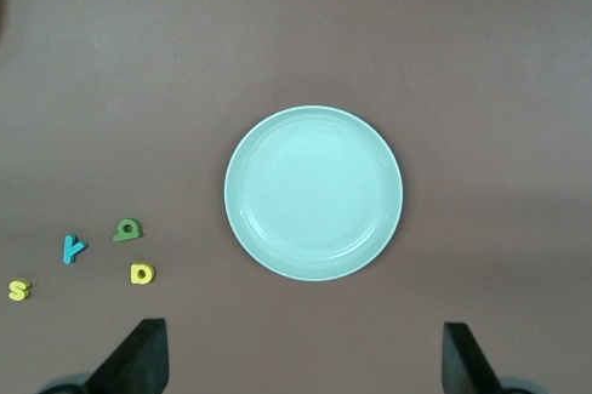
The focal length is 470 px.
Along where the gripper points, the separation between its tips and the blue plate at pixel (314, 178) is 377mm.
